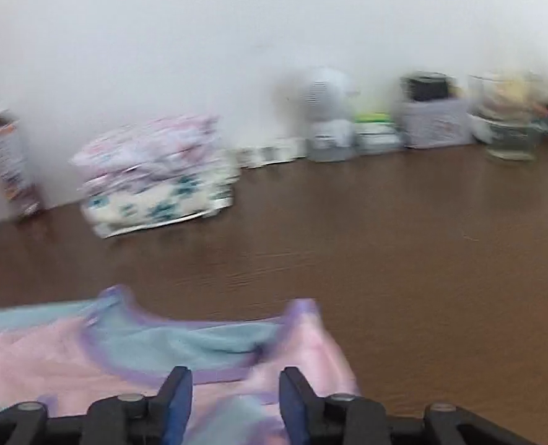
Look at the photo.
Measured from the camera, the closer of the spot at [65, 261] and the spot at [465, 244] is the spot at [465, 244].
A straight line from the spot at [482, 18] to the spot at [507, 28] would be 5 centimetres long.
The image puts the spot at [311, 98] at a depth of 63 centimetres.
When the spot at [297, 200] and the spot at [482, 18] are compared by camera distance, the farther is the spot at [482, 18].
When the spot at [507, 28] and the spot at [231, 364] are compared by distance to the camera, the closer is the spot at [231, 364].
